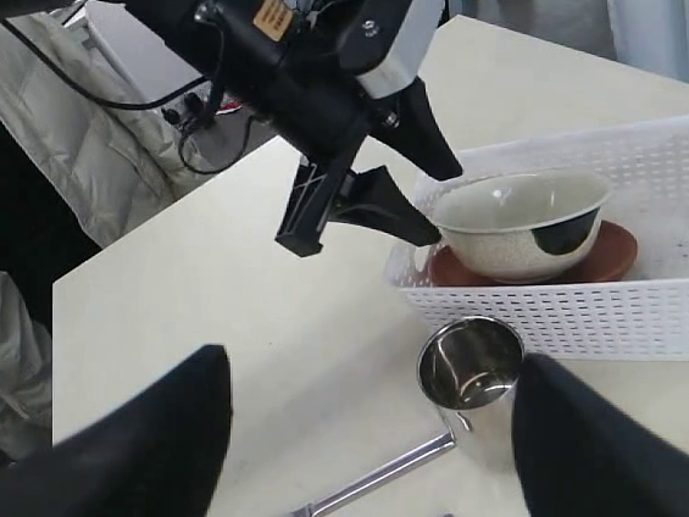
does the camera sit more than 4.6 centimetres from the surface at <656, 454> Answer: yes
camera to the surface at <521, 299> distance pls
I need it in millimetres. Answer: Approximately 402 millimetres.
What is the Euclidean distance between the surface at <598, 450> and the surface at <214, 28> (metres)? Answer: Roughly 0.271 metres in a straight line.
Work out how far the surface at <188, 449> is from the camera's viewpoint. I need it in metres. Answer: Estimated at 0.097 metres.
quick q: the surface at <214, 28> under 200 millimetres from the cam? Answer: no
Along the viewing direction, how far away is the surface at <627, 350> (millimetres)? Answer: 412 millimetres or so.
